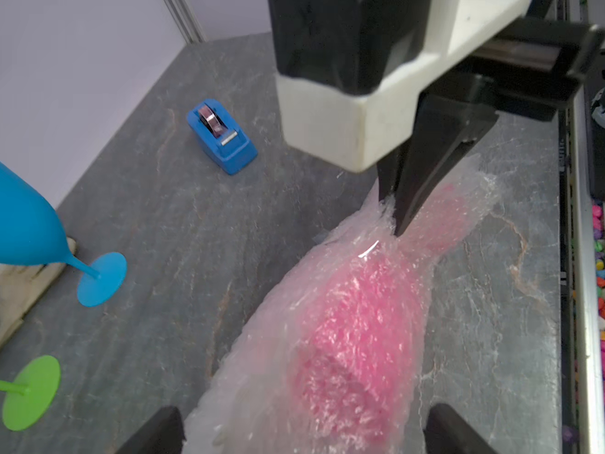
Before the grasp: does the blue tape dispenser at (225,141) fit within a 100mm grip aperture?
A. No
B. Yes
B.

